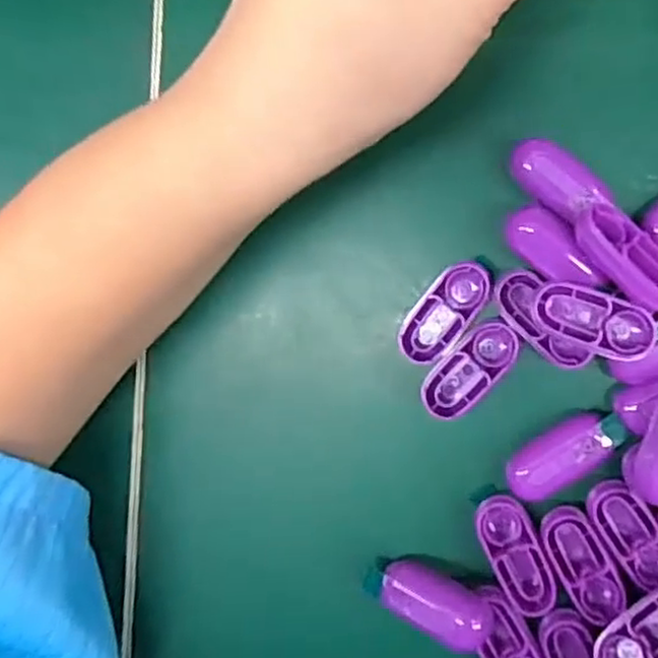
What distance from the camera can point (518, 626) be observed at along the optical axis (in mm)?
206

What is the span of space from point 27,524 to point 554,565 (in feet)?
0.462

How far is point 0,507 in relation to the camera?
185 millimetres

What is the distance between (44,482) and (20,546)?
0.050 ft

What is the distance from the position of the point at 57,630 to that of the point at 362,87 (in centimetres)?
15.8

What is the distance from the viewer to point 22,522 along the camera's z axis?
19.0 cm

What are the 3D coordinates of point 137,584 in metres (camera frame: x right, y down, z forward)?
(-0.058, 0.079, 0.239)

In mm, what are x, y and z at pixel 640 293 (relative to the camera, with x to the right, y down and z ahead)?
(84, -10, 179)

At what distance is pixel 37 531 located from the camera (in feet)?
0.634

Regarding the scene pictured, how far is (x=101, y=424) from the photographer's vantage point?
23.1 cm

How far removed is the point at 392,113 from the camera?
0.151 m

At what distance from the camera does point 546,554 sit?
0.202 m

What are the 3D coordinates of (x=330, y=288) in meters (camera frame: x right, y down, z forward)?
(0.002, -0.013, 0.218)

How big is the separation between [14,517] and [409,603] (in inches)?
4.17

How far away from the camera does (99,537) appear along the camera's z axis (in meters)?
0.235

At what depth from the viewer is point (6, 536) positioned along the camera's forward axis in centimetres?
18.7
